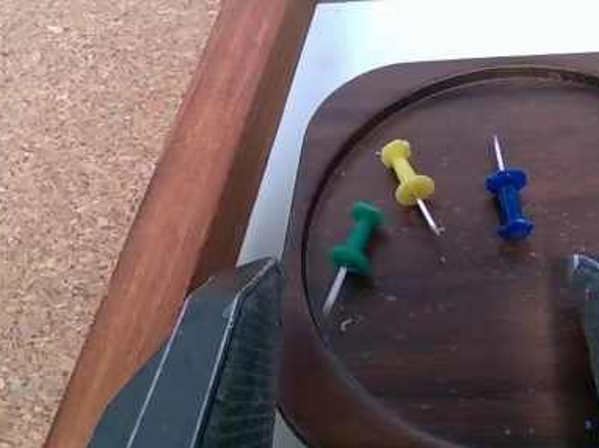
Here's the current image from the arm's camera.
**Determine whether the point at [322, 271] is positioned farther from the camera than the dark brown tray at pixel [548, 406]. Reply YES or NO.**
YES

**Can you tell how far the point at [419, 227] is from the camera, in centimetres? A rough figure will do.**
12 centimetres

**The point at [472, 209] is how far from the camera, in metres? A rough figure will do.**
0.12 metres

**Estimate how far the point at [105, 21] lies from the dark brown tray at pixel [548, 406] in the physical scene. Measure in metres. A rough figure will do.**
0.16 metres

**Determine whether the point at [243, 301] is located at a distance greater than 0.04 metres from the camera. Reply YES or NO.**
YES

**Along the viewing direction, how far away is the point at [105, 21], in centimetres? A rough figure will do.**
19 centimetres

